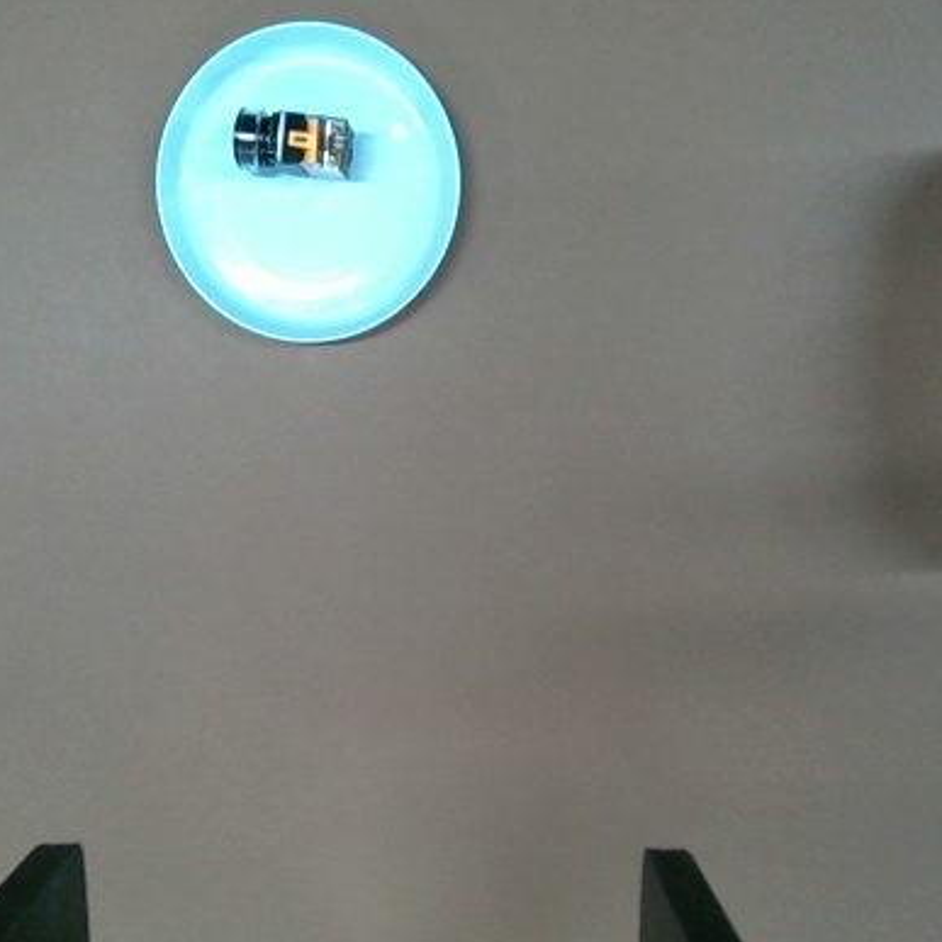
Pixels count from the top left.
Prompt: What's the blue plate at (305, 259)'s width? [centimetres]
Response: Close to 18.4 centimeters.

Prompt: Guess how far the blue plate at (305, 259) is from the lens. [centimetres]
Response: Roughly 58.7 centimeters from the viewpoint.

